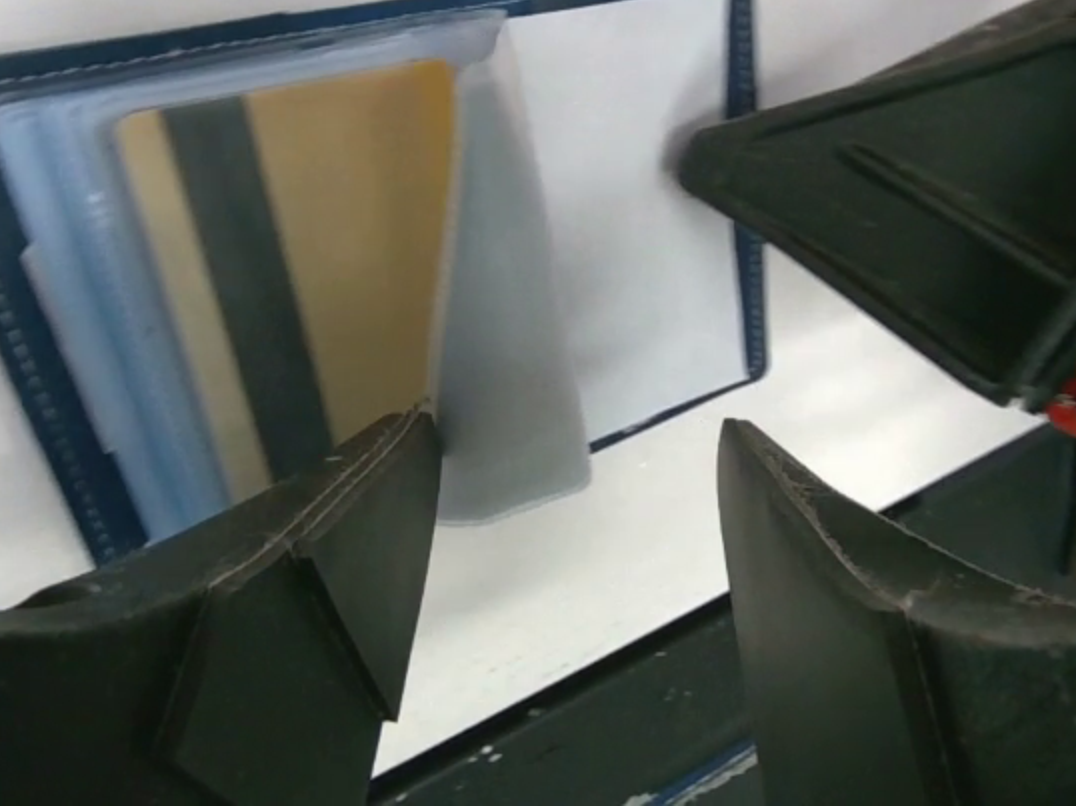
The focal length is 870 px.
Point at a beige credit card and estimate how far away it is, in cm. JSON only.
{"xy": [293, 177], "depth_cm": 14.7}
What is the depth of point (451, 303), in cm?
16.6
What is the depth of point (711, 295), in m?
0.212
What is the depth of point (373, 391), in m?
0.168
